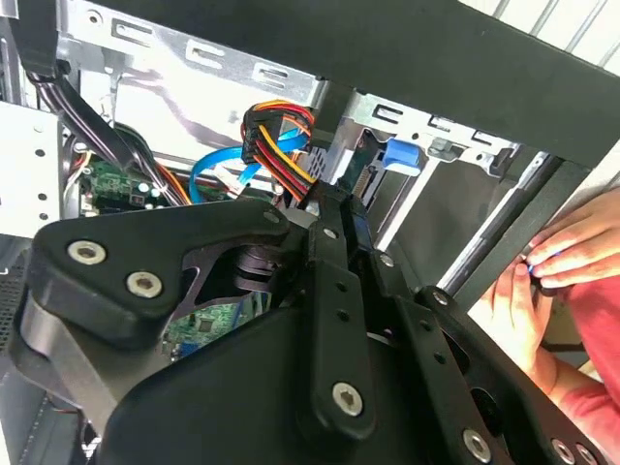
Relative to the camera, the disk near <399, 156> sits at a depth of 172 mm.
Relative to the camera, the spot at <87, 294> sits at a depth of 65 mm.
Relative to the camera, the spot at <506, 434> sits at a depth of 89 mm.
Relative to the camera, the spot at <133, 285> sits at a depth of 70 mm.
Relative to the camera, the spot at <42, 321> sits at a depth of 69 mm.
